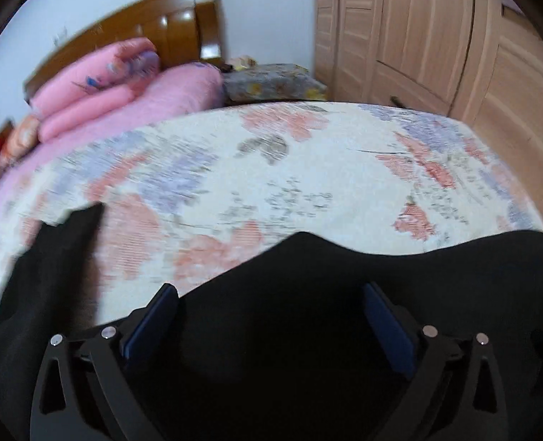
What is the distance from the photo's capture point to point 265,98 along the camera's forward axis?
1.07 meters

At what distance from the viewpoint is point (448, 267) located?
11.3 centimetres

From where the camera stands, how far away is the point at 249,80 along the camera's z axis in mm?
984

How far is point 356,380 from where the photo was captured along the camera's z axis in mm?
79

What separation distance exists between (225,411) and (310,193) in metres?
0.16

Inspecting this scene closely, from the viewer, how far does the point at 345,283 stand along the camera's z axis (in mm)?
115

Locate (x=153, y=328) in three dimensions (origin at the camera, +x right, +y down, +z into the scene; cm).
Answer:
(-5.2, 4.8, 7.9)

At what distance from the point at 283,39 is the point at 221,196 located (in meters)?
1.50

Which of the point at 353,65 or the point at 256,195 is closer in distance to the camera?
the point at 256,195

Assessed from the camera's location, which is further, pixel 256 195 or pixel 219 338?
pixel 256 195

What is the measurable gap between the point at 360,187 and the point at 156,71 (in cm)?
129.1

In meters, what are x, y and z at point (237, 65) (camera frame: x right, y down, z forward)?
(-0.211, -0.973, 1.121)

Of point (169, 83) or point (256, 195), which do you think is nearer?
point (256, 195)

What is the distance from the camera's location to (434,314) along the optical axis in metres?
0.10

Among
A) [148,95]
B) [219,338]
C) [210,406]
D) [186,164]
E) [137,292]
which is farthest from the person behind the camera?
[148,95]

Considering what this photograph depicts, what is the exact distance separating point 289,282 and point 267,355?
42mm

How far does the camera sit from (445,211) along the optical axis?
157mm

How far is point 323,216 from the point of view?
159mm

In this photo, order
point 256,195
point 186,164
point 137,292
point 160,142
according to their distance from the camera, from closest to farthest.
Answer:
point 137,292 < point 256,195 < point 186,164 < point 160,142

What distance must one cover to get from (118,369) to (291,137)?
0.24 m

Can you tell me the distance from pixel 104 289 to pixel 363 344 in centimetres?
17.5

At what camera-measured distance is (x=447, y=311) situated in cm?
9.6

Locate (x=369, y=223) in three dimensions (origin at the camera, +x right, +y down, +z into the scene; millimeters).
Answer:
(73, 2, 153)
